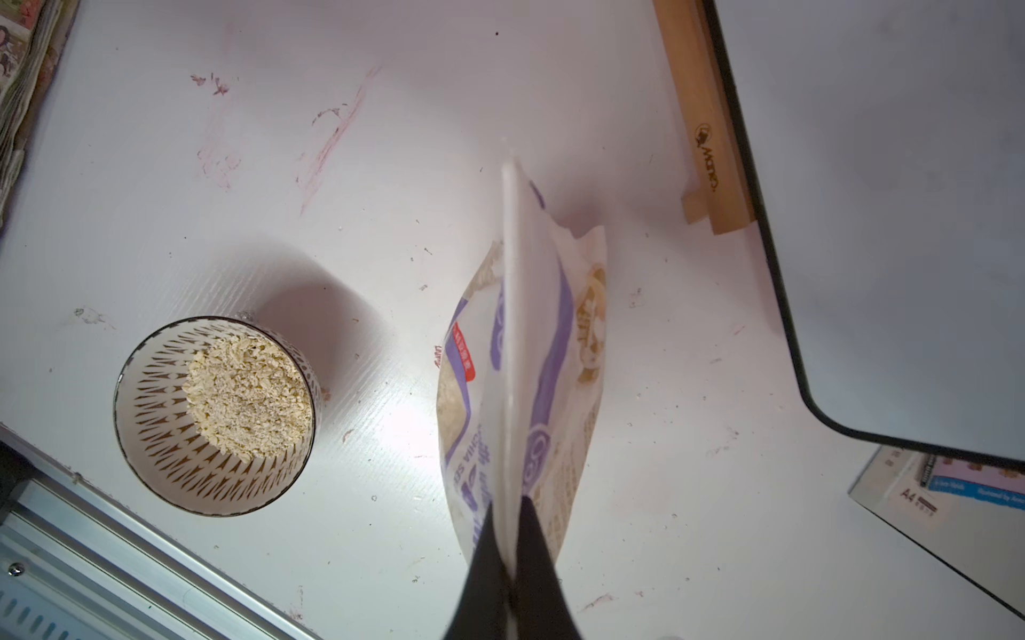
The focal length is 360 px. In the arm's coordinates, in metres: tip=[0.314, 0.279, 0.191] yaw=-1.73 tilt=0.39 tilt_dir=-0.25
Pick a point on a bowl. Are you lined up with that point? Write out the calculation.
Bowl: at (204, 481)
Spot straight below the gripper: (500, 368)
Offset right in the image ≈ -0.188 m
Offset up in the image ≈ -0.059 m
Image right, in the arm's axes = (cos(yaw), sin(yaw)) = (cos(-1.73), sin(-1.73)) = (-0.159, -0.987)
Image up, in the arm's axes = (-sin(yaw), cos(yaw)) = (0.987, -0.159)
Move = offset right × image right + offset up × image up = -0.188 × (-0.159, -0.987) + (-0.059) × (0.987, -0.159) = (-0.028, 0.195) m
Target = tip + move = (0.314, 0.279) + (-0.028, 0.195) = (0.286, 0.474) m
Length of the move = √((-0.028)² + 0.195²) = 0.197 m
Lined up (within 0.02 m)? 0.197 ≥ 0.02, so no
